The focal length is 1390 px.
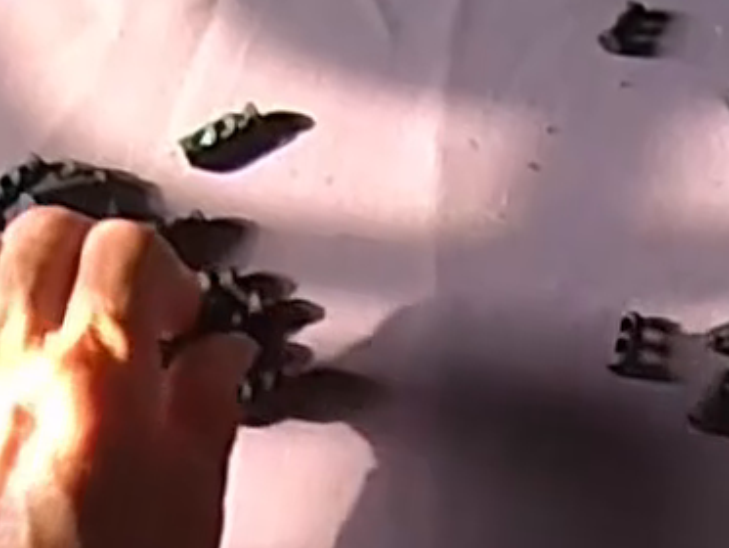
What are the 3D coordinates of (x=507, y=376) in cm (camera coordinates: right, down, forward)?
(3.7, 2.7, 36.2)

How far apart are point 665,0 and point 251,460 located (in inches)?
6.92

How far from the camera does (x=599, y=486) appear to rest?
0.35 metres

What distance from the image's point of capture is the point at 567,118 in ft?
1.27

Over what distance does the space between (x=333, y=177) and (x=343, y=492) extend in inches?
3.47

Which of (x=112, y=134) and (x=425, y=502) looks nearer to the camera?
(x=425, y=502)

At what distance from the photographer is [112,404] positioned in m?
0.27

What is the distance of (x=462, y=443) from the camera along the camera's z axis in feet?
1.17

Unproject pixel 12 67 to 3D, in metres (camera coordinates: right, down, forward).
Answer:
(-0.104, -0.061, 0.412)

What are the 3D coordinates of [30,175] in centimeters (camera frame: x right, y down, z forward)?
(-9.3, -2.8, 39.0)

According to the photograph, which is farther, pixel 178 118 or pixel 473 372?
pixel 178 118

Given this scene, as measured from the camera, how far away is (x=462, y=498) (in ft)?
1.15

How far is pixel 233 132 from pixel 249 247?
0.03 metres

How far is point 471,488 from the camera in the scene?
13.85 inches

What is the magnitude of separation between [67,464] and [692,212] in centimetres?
18.6

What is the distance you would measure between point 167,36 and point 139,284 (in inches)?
5.63

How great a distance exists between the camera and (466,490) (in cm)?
35.2

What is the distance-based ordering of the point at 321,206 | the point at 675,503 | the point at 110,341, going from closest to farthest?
1. the point at 110,341
2. the point at 675,503
3. the point at 321,206

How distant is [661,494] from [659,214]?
0.250ft

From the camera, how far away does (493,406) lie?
0.36 metres

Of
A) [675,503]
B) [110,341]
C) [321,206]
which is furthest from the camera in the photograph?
[321,206]

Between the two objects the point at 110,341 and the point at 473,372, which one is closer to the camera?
the point at 110,341

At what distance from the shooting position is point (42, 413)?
0.27 metres
